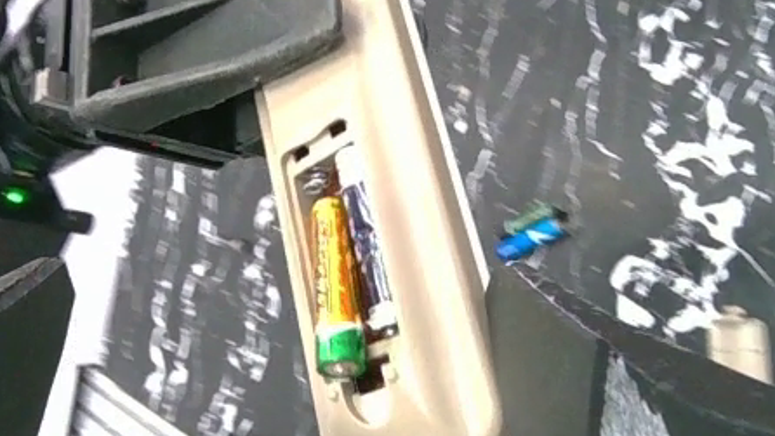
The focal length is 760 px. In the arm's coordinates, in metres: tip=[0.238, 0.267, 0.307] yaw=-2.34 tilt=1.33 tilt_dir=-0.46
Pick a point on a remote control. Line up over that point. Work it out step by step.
Remote control: at (431, 270)
Where the gripper would land: (348, 289)
Error right in the image ≈ 0.017 m
Error up in the image ≈ 0.003 m
Image right, in the arm's axes = (cos(yaw), sin(yaw)) = (cos(-2.34), sin(-2.34)) = (-0.696, -0.718)
Image up, in the arm's axes = (-sin(yaw), cos(yaw)) = (0.718, -0.696)
Move = error right · image right + error up · image up = 0.017 · (-0.696, -0.718) + 0.003 · (0.718, -0.696) = (-0.010, -0.014) m
Target = tip + move = (0.238, 0.267) + (-0.010, -0.014) = (0.228, 0.253) m
Length of the move = √((-0.010)² + (-0.014)²) = 0.017 m
Lined up before the move (within 0.02 m)? 0.017 < 0.02, so yes
